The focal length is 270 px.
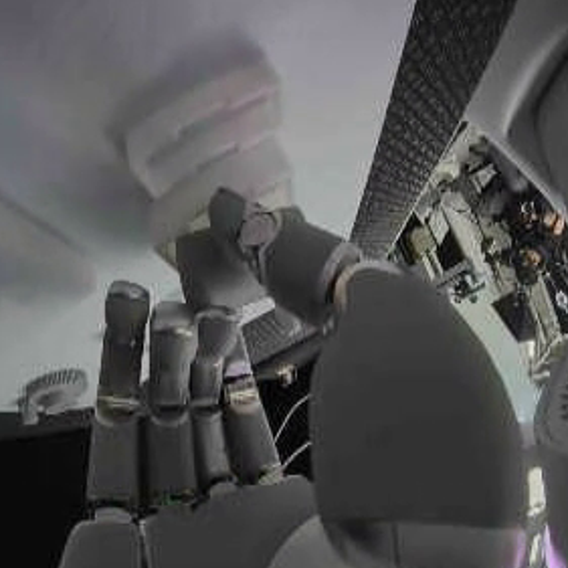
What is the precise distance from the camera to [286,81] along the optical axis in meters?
0.098

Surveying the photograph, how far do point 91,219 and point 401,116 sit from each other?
6.92 inches

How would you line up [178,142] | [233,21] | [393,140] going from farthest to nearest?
[393,140]
[178,142]
[233,21]

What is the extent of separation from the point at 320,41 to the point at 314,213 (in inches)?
4.41

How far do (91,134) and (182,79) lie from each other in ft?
0.112

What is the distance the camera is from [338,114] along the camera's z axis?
125 millimetres

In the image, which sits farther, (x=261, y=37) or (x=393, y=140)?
(x=393, y=140)

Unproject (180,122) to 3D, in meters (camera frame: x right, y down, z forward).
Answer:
(-0.036, -0.047, 0.087)

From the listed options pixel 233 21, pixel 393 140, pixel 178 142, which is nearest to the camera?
pixel 233 21

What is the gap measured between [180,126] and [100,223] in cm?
5.5

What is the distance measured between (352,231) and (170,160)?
0.208m

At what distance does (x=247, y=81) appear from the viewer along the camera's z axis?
89mm

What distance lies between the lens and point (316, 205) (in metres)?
0.186

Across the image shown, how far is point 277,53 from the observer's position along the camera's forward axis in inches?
3.40

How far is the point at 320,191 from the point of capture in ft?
0.572

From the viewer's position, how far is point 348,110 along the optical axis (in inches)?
4.94

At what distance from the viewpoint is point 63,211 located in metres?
0.089

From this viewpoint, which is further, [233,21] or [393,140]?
[393,140]

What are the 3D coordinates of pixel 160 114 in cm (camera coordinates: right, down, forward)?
(-4.3, -4.9, 8.4)

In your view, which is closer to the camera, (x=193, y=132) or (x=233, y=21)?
(x=233, y=21)

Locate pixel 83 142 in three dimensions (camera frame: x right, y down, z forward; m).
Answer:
(-0.068, -0.041, 0.075)

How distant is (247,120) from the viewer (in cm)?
9.9
